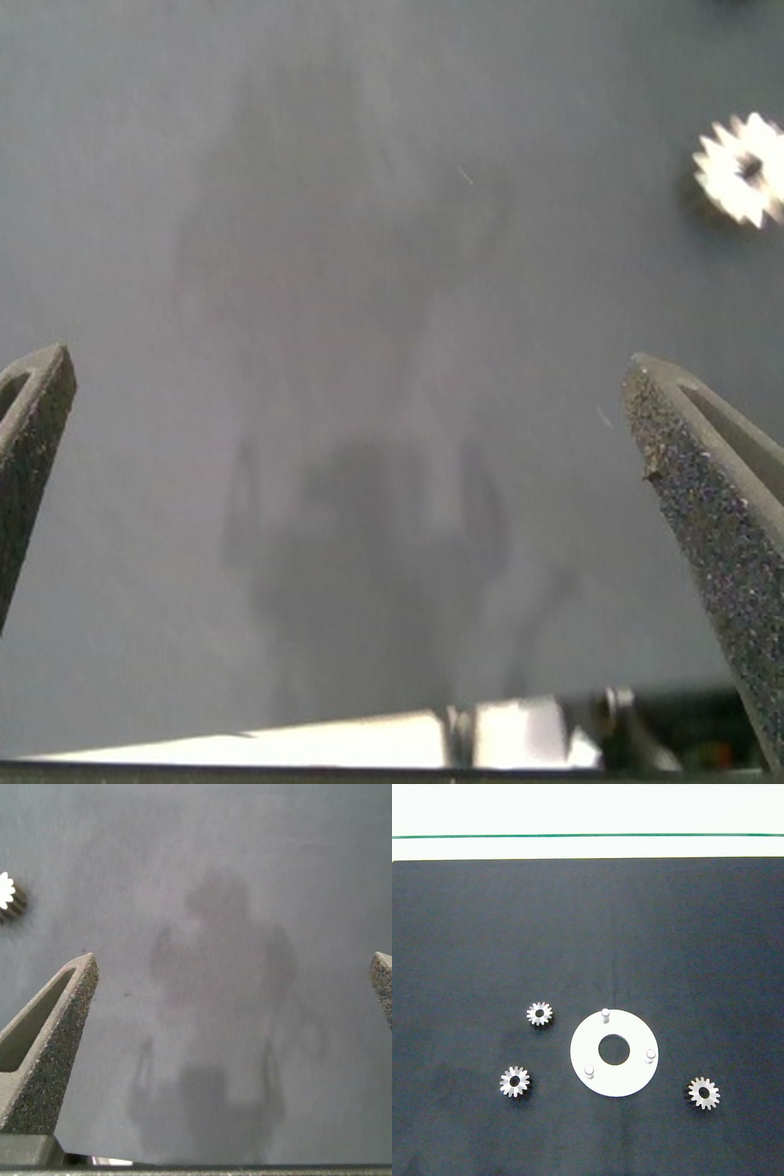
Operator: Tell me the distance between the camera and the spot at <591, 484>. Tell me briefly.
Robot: Its depth is about 34.8 cm.
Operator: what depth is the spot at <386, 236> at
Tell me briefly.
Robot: It's 34.9 cm away.
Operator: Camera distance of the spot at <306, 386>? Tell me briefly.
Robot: Maybe 34.5 cm.
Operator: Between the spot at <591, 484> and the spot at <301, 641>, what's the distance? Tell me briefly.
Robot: Roughly 15.7 cm in a straight line.
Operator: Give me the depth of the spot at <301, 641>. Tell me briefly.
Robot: Somewhere near 33.9 cm.
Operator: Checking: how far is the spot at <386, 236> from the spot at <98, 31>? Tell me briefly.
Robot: Somewhere around 18.5 cm.
